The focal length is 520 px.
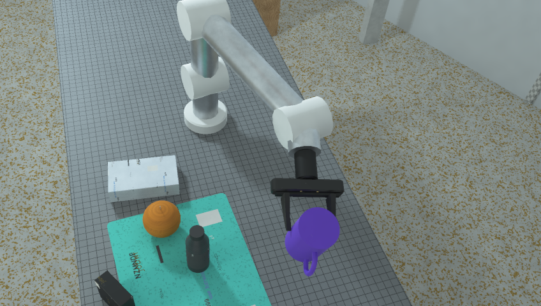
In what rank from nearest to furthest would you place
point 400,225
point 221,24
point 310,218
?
point 310,218, point 221,24, point 400,225

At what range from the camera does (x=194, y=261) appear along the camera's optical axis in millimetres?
1092

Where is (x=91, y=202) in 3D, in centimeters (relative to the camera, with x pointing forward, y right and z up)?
(123.0, -42.3, -11.7)

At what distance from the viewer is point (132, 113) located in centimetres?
143.3

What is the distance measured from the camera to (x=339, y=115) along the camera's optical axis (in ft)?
9.215

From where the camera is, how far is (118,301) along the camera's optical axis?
99.3 cm

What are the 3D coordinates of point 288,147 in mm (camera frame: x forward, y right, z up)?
(1077, 36, 11)

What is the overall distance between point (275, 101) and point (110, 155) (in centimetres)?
49.4

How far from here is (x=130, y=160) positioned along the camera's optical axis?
127.2 cm

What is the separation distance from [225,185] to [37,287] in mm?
1173

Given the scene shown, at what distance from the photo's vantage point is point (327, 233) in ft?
3.133

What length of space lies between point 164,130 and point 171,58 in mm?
307

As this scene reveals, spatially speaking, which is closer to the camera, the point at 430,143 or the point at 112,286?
the point at 112,286

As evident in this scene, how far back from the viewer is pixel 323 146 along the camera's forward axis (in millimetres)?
1409

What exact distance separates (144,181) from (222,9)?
0.437 m

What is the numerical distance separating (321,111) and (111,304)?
22.51 inches

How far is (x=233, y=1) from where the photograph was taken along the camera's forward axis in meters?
1.836

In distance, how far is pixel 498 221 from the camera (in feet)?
7.946

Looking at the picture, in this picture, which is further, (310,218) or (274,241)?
(274,241)

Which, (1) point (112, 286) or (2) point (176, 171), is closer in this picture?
(1) point (112, 286)

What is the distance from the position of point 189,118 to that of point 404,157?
1546 millimetres

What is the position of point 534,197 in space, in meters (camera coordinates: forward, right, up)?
(2.534, 1.285, -0.219)

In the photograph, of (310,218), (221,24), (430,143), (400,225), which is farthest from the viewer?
(430,143)
